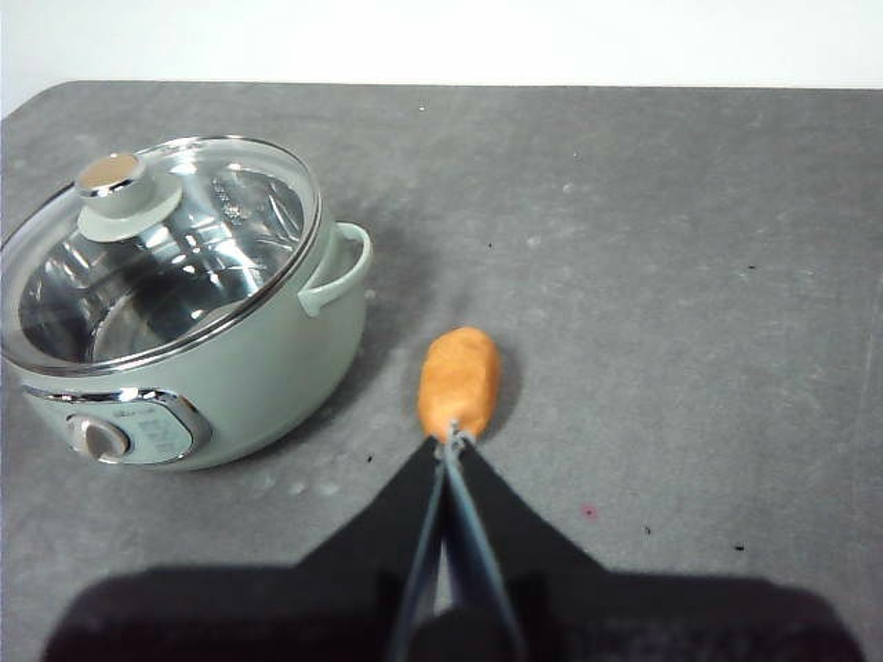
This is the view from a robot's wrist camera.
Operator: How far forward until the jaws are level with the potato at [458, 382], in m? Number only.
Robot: 0.263
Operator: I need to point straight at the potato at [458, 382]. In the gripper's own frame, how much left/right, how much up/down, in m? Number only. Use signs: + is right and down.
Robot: (0.005, 0.114)
